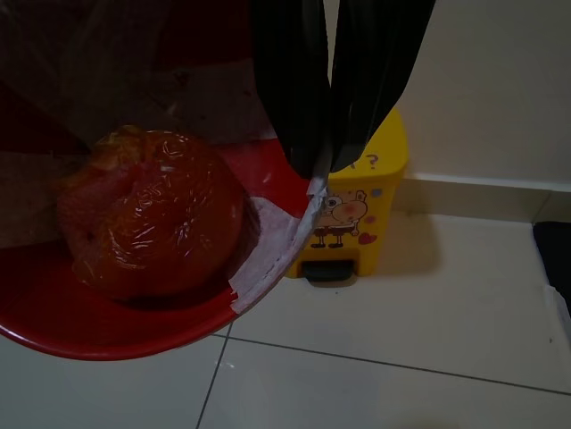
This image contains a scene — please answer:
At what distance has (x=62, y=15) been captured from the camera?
0.136 meters

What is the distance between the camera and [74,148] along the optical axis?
156 mm

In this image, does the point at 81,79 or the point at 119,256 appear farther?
the point at 81,79

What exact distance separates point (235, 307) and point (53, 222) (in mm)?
99

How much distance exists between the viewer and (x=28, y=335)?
0.097m

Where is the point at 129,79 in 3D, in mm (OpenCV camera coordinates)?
(-69, -62, 155)

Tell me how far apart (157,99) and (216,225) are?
0.238ft

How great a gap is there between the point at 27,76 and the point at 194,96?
65 millimetres

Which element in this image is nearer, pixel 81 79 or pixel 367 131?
pixel 367 131

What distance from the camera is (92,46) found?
0.481 feet

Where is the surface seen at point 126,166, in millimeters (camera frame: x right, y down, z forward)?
(-59, -20, 129)

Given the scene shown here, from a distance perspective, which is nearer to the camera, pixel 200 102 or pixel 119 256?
pixel 119 256

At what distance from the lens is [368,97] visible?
0.070 m

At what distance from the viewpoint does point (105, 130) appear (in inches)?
6.28

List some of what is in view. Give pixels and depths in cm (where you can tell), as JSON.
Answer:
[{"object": "white tile floor", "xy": [375, 313]}, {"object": "round red food", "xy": [151, 223], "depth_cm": 12.1}, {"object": "small yellow bin", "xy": [353, 223]}, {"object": "red bowl", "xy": [108, 325]}]

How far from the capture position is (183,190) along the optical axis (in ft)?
0.414

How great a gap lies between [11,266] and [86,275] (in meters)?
0.026

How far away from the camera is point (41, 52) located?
14.0 centimetres
